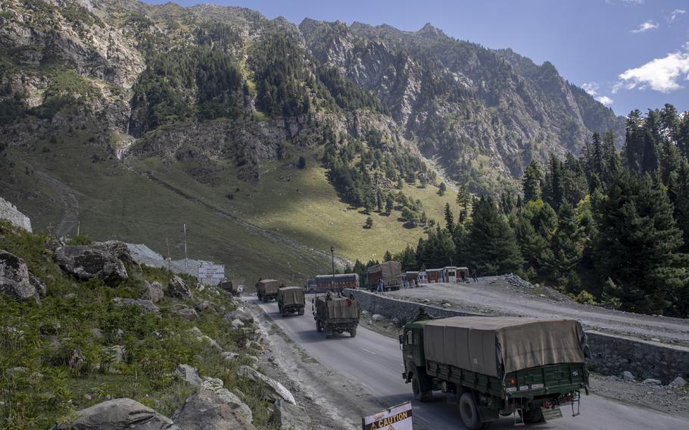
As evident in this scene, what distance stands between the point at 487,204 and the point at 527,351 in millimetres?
67722

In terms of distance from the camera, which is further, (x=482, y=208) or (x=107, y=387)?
(x=482, y=208)

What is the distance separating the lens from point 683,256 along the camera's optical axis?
40.9 metres

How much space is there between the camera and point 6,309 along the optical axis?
12.6m

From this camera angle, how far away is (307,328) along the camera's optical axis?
3744 cm

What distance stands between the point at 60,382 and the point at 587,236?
245ft

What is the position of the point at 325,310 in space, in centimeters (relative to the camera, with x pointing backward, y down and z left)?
(-3161, 724, 140)

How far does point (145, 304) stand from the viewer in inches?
771

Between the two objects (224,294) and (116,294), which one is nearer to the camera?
(116,294)

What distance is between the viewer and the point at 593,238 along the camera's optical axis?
5684cm

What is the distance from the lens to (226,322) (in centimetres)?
2830

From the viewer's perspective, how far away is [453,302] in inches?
1623

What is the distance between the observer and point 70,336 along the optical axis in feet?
37.5

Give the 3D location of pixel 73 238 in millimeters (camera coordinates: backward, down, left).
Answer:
(-24844, 1416, 16073)

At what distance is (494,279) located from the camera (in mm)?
58094

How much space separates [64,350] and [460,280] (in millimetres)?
64263

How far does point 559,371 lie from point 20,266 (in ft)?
59.7

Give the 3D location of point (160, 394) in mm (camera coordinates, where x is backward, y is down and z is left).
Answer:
(-9484, 4059, 4162)

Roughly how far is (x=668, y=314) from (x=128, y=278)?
46.2 m

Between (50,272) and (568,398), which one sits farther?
(50,272)

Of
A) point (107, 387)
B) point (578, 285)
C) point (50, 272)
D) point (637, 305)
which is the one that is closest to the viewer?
point (107, 387)

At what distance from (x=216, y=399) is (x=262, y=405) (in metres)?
4.23

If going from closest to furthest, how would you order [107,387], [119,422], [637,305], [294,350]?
[119,422]
[107,387]
[294,350]
[637,305]
